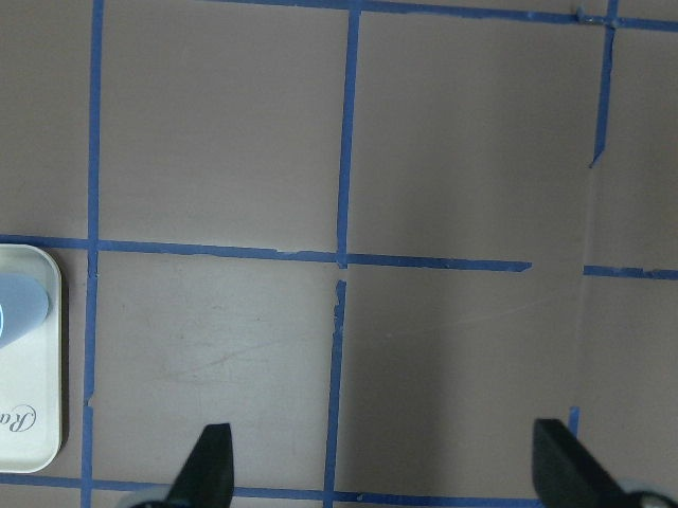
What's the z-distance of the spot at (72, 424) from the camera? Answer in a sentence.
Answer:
The picture puts the spot at (72, 424) at a depth of 48.6 centimeters.
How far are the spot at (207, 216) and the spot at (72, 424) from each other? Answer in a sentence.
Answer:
The spot at (207, 216) and the spot at (72, 424) sit about 24.8 centimeters from each other.
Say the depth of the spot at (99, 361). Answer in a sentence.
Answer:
The spot at (99, 361) appears at a camera distance of 48.3 centimeters.
